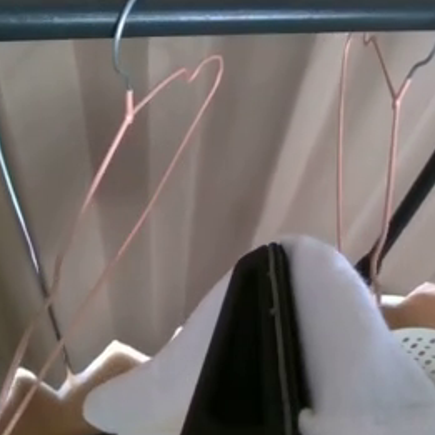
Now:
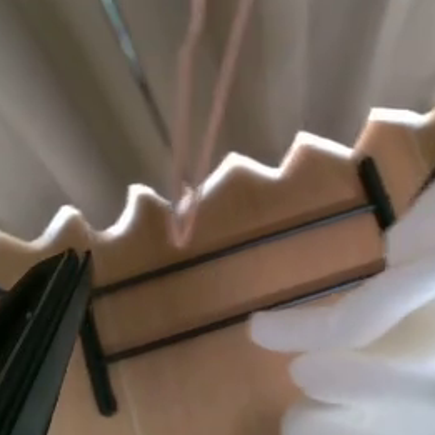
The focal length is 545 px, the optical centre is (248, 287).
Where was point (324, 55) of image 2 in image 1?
[202, 278]
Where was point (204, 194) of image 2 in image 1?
[84, 379]
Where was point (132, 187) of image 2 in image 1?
[13, 370]
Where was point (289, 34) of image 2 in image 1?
[173, 260]
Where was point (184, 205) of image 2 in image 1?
[64, 391]
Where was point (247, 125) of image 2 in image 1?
[132, 325]
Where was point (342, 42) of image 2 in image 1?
[218, 270]
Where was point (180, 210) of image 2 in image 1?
[60, 396]
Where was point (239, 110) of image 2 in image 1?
[125, 313]
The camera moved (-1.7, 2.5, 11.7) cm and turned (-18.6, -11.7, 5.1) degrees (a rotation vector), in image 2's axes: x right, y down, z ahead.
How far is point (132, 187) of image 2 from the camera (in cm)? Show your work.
Match in image 1: (13, 370)
Lens distortion: small
Without the rotation = (13, 370) rotated by (18.6, 11.7, -5.1) degrees = (137, 206)
Shift in y = 206 - 187 = 19 px
Pixels from centre = 206 - 287 = -81 px
Depth = (focal length · move down - pixels from centre · move ahead) / shift = (545 · 2.5 - (-81) · 11.7) / 19 = (1362.5 - (-947.7)) / 19 = 2310.2 / 19 = 121.6 cm
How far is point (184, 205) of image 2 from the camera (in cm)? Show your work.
Match in image 1: (64, 391)
Lens distortion: small
Without the rotation = (64, 391) rotated by (18.6, 11.7, -5.1) degrees = (185, 222)
Shift in y = 222 - 205 = 17 px
Pixels from centre = 222 - 287 = -65 px
Depth = (focal length · move down - pixels from centre · move ahead) / shift = (545 · 2.5 - (-65) · 11.7) / 17 = (1362.5 - (-760.5)) / 17 = 2123 / 17 = 124.9 cm
